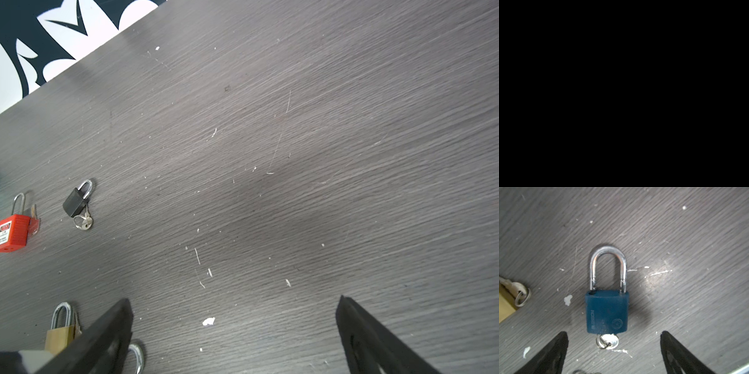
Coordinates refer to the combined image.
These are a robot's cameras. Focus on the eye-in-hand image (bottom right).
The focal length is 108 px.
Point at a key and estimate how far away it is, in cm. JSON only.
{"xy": [608, 341], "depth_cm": 11.6}
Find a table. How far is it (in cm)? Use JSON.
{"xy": [688, 235], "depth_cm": 9.1}
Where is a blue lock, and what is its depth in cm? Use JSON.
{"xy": [607, 312], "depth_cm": 9.1}
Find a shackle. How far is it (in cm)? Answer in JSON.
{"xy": [608, 252], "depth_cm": 8.9}
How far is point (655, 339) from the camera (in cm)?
11.8
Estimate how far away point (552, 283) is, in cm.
9.7
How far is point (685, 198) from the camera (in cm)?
8.4
